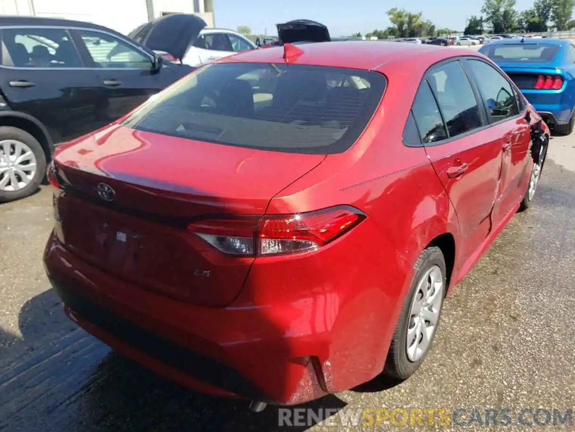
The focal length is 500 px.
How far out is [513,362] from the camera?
2727 millimetres

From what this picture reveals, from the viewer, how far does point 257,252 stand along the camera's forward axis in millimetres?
1739

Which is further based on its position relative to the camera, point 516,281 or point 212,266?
point 516,281

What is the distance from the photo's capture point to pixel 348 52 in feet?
9.34

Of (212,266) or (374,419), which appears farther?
(374,419)

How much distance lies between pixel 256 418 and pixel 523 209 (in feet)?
12.3

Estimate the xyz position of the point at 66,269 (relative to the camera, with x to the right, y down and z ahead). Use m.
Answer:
(-0.98, 0.24, 2.23)

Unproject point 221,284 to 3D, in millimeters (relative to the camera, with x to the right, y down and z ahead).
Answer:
(-233, 242, 1778)

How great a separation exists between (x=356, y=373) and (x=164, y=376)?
0.78m

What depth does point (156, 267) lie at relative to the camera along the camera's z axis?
1896mm

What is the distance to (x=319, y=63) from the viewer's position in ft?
8.96

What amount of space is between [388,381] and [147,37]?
6.65 m

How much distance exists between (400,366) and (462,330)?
828 millimetres

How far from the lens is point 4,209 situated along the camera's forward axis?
16.0ft

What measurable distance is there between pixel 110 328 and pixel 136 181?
2.15ft

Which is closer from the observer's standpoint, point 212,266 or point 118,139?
point 212,266

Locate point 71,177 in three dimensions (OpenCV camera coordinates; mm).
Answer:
(-907, -163, 2114)

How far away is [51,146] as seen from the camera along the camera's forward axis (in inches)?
206

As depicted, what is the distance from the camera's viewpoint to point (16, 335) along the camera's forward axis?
291cm

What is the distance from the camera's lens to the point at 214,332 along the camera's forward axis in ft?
5.88

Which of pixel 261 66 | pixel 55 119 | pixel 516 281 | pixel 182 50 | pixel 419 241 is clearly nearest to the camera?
pixel 419 241

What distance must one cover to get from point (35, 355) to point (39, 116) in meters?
3.15

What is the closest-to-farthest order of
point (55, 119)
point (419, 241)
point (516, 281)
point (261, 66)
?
1. point (419, 241)
2. point (261, 66)
3. point (516, 281)
4. point (55, 119)
